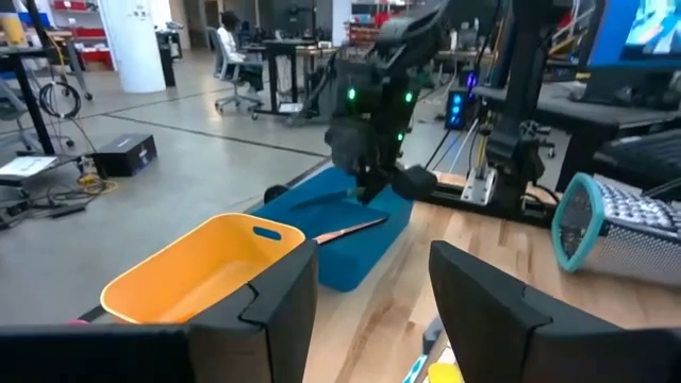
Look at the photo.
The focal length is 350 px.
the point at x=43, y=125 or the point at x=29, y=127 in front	point at x=43, y=125
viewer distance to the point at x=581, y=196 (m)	0.53
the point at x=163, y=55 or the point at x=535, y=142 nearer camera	point at x=535, y=142
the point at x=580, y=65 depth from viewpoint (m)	0.85
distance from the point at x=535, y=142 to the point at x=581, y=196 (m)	0.11
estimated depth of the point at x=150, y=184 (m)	2.75
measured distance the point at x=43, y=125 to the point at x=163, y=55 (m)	3.07
